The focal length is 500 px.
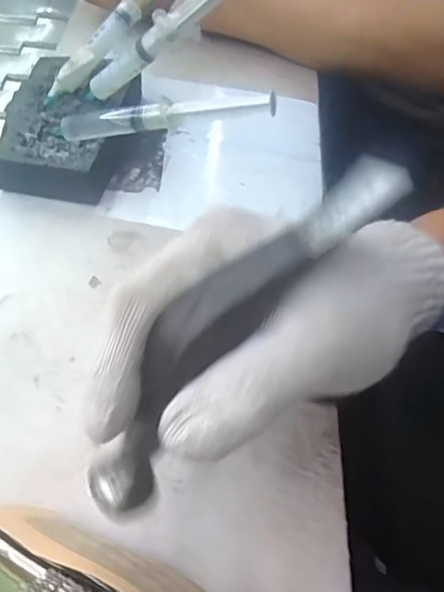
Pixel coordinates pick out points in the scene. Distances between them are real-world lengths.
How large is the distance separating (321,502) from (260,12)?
1.338 feet

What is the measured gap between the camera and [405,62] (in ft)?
1.440

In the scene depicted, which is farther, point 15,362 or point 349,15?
point 349,15

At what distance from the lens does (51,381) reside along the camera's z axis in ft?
0.941

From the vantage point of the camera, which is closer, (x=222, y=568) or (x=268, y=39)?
(x=222, y=568)

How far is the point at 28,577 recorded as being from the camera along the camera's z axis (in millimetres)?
174

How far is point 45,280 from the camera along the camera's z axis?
32.6cm

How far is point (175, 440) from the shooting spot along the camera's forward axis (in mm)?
161

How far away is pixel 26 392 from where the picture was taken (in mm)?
282

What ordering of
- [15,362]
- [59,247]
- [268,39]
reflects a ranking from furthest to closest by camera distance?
[268,39]
[59,247]
[15,362]

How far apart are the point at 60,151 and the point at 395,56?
0.293 meters

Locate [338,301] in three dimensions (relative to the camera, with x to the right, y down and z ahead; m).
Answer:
(0.041, 0.002, 0.178)

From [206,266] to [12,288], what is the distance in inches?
7.43

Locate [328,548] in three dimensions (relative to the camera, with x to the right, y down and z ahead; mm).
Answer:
(53, 125, 253)

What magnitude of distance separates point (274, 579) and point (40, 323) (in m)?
0.194

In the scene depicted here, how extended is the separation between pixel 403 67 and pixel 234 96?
150 mm

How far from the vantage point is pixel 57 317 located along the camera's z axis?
0.310 m

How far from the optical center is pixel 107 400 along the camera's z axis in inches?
6.89

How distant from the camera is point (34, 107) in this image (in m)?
0.366

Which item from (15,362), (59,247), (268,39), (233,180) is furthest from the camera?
(268,39)

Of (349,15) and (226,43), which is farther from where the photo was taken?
(226,43)

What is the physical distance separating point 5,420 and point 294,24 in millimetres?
400

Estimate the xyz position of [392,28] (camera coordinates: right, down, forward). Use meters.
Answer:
(0.140, -0.220, 0.416)
